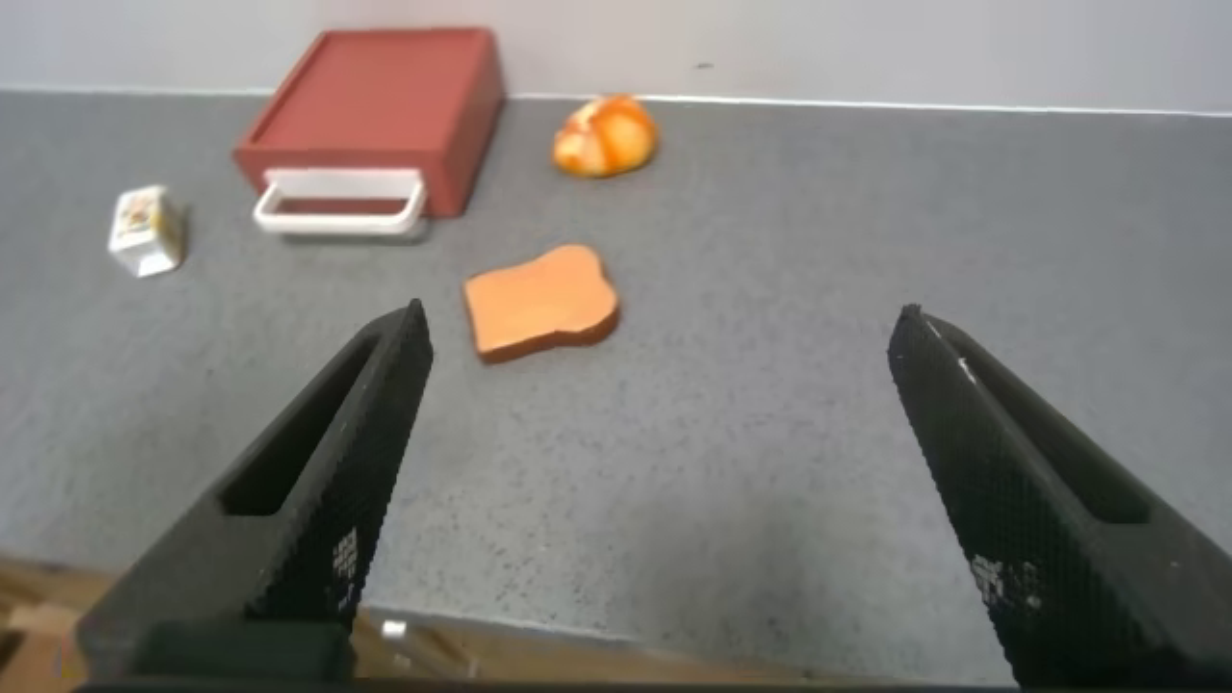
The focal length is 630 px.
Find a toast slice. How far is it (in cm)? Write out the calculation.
Position in the image: (545, 305)
Opposite edges: (470, 317), (613, 287)
Size in pixels = sqrt((613 - 470)^2 + (317 - 287)^2) = 146 px
Real size: about 11.7 cm
Distance = focal length * real size / size in pixels = 630 * 11.7 / 146 = 50.5 cm
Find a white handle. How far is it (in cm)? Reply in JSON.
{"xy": [328, 183], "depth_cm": 57.3}
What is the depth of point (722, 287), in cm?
52.8
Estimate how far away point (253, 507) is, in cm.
7.5
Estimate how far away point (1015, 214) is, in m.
0.558
